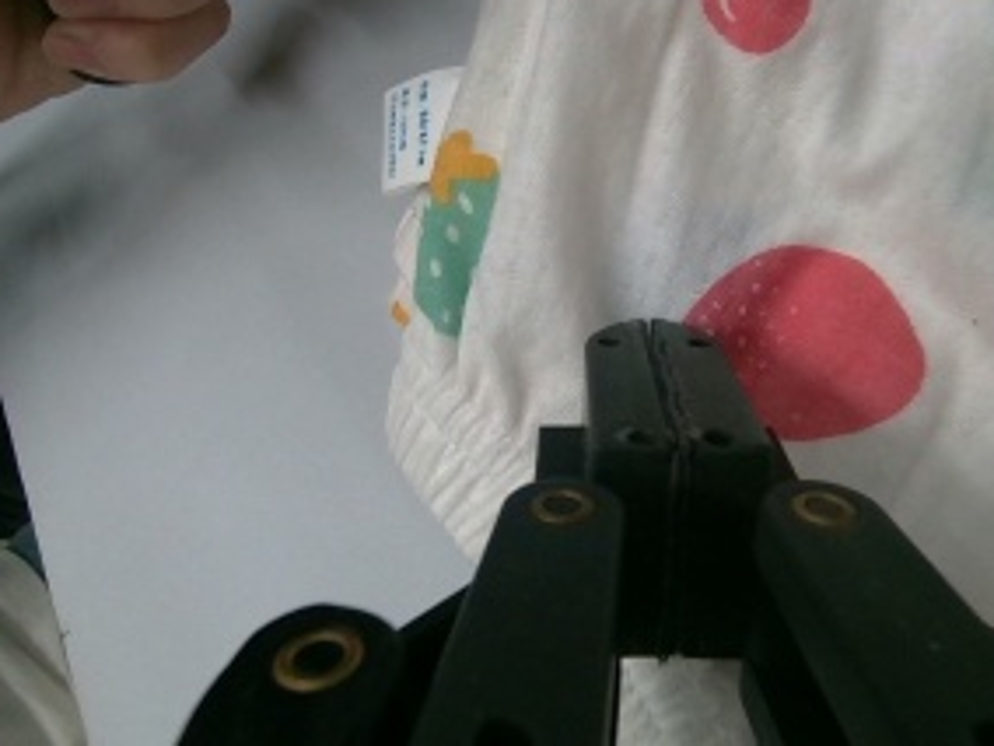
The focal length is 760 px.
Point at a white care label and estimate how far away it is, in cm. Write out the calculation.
Pixel: (414, 124)
Opposite edges: (392, 189), (427, 72)
Apparent span = √((427 - 392)² + (189 - 72)²) = 122 px
Actual span ≈ 2.9 cm
Distance from the camera = focal length × actual span / apparent span = 760 × 2.9 / 122 = 18.1 cm
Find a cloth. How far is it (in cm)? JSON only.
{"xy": [911, 169], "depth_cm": 10.1}
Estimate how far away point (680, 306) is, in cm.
9.8
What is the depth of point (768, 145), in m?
0.11
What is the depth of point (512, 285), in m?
0.10
